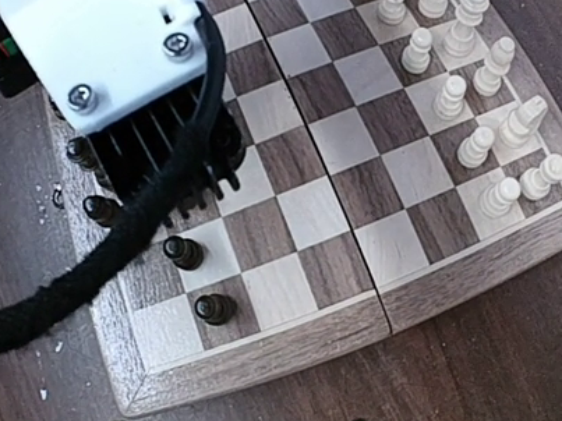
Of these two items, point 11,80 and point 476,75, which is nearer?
point 11,80

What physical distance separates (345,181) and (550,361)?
0.156 metres

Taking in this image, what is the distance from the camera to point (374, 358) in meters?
0.240

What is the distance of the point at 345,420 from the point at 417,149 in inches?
5.74

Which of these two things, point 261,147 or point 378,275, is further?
point 261,147

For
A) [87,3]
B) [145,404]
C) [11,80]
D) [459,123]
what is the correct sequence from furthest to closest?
[459,123] → [145,404] → [11,80] → [87,3]

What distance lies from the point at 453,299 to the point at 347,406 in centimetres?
7.8

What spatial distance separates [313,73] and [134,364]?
183mm

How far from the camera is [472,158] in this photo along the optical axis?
0.227 metres

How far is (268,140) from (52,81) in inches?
6.15

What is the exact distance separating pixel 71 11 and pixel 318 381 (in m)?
0.208

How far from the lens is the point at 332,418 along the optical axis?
0.234 meters

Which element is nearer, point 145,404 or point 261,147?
point 145,404

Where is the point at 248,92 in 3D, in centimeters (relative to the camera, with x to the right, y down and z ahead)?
(-1.7, -6.5, 25.6)

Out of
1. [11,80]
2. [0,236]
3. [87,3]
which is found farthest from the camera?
[0,236]

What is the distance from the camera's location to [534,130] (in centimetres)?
21.6

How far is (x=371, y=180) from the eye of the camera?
23.8cm

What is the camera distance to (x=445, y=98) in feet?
0.763

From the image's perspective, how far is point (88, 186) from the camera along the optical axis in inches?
9.98

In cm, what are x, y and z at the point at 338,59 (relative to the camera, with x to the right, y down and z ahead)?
(3.3, -8.4, 25.7)

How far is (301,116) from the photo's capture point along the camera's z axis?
0.252 metres

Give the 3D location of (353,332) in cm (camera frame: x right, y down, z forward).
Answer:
(3.5, 5.8, 21.9)

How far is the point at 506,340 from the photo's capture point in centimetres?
23.5
